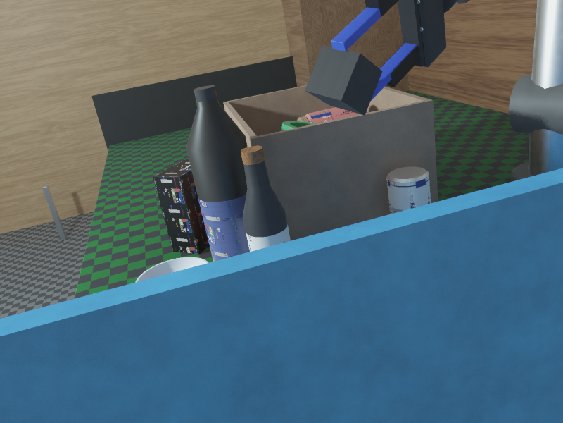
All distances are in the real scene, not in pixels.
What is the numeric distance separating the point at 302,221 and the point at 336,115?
27.3 centimetres

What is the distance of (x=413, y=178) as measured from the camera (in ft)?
2.594

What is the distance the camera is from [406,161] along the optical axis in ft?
2.787

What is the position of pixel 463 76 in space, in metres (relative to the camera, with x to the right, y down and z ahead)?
(0.591, -0.438, 1.662)

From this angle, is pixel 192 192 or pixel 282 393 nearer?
pixel 282 393

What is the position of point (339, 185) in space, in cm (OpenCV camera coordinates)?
(9.5, -4.2, 83.9)

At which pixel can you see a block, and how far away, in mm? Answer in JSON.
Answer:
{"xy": [343, 80], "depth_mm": 508}

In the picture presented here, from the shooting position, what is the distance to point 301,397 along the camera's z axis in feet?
1.059

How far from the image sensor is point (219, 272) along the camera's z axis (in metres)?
0.285

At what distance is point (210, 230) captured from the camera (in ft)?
2.528

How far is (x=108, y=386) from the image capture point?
285 mm

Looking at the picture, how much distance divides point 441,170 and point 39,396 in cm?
102.2

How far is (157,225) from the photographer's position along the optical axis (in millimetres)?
1121

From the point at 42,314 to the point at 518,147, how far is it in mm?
1176

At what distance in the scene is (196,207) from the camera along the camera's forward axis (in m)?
0.938

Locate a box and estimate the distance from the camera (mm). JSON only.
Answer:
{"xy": [181, 209], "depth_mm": 924}

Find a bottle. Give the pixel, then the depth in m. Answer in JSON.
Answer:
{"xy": [219, 174], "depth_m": 0.722}

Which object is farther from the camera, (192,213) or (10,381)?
(192,213)

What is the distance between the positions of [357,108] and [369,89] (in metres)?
0.025

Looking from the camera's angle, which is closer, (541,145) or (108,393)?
(108,393)
